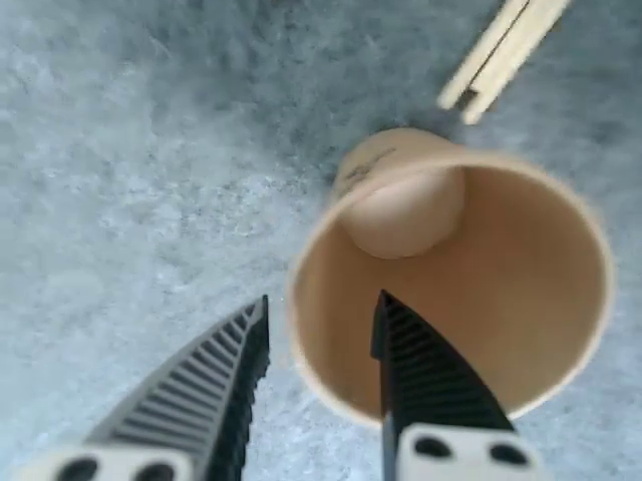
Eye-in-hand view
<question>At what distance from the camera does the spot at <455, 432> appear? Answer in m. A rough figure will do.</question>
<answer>0.08 meters</answer>
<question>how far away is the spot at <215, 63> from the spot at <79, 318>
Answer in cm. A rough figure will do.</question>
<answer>15 centimeters</answer>
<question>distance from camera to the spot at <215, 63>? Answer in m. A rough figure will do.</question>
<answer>0.19 meters</answer>
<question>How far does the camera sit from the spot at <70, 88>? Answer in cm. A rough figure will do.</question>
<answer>19 centimeters</answer>
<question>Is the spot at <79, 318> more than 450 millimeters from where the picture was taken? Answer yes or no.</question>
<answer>No</answer>
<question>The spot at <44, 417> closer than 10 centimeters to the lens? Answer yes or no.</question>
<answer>No</answer>
